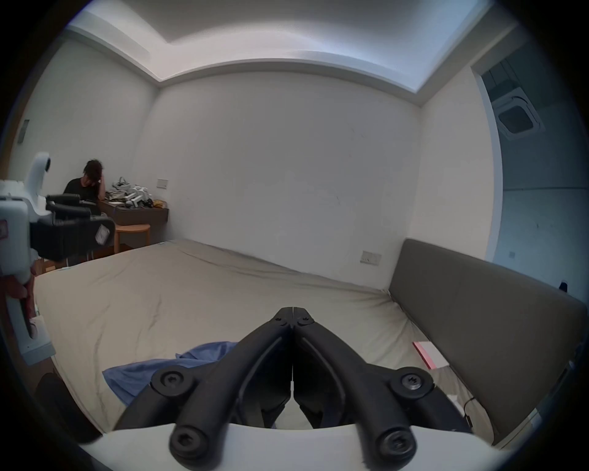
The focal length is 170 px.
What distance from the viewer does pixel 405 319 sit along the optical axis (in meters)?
0.908

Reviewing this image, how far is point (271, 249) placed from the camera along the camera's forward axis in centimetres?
145.6

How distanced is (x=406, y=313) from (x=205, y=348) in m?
1.217

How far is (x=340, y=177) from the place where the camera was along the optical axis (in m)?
1.332

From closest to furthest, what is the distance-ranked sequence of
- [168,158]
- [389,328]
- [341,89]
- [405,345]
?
[405,345] < [389,328] < [341,89] < [168,158]

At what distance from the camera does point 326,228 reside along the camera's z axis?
1.392m

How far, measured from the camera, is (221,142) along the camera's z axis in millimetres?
1382

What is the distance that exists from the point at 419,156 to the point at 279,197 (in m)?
1.347

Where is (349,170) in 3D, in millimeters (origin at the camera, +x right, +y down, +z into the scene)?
(450, -536, 1317)

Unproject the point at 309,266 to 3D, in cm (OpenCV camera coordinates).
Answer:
(12.8, 25.7, 144.1)

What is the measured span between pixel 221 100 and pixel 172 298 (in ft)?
5.990

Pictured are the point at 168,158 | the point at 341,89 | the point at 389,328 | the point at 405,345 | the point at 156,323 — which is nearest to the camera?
the point at 156,323

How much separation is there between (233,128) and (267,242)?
1108mm

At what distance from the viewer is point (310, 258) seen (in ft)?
4.699

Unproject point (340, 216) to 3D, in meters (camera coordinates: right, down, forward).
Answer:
(0.372, -0.155, 1.370)

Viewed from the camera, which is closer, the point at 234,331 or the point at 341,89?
the point at 234,331

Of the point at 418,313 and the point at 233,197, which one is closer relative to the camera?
the point at 418,313

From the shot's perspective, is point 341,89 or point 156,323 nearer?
point 156,323

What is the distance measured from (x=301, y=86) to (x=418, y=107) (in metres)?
1.206

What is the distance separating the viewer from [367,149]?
1.277 meters

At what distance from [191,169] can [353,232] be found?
1.632m

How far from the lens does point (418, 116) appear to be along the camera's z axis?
116.2 centimetres

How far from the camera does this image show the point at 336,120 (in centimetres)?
127.0
